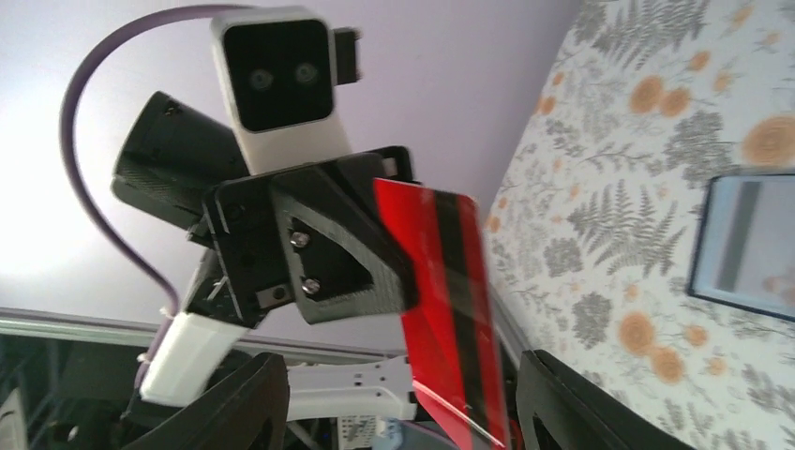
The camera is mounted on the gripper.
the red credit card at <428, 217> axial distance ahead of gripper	0.9in.
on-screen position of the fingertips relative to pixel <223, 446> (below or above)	Above.
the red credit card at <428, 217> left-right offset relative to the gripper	Right 0.2in.
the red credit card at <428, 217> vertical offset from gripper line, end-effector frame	Up 1.2in.
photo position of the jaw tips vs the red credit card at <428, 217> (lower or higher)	Lower.
